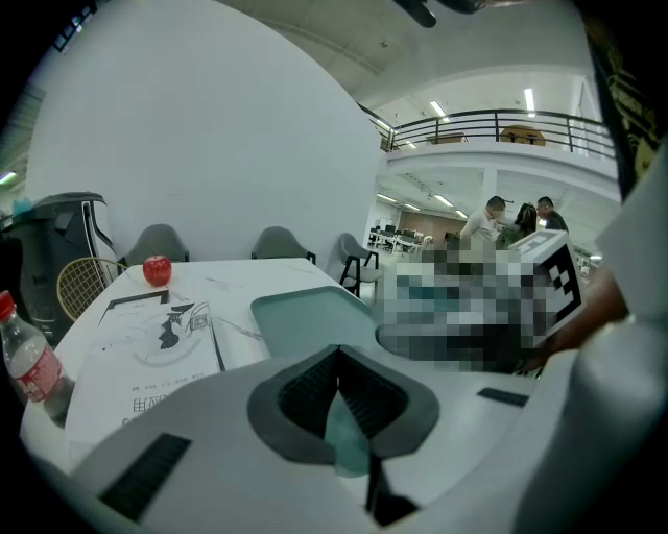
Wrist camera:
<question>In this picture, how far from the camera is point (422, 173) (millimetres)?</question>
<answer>Maybe 3330 millimetres.</answer>
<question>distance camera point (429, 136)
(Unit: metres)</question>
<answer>The camera is 2.888 metres from point (429, 136).</answer>
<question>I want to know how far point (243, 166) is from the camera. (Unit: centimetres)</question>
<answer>Roughly 101.0 centimetres from the viewpoint.</answer>
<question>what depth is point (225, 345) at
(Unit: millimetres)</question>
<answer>It's about 204 millimetres away.</answer>
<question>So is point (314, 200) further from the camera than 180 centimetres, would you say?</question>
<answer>nope</answer>
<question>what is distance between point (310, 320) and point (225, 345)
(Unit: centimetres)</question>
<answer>roughly 16.4 centimetres</answer>
